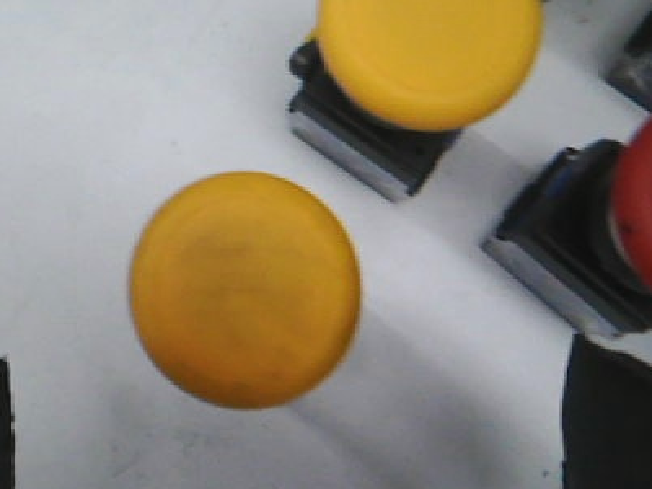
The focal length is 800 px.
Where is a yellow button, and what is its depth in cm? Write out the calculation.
Pixel: (246, 279)
Edges: (245, 173), (245, 406)
Size in the image = 406 - 173 = 233 px
Physical size ~ 3.7 cm
Depth = focal length * physical size / size in the image = 800 * 3.7 / 233 = 12.7 cm
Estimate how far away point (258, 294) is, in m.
0.13
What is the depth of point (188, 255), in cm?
12.8
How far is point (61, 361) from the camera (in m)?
0.20
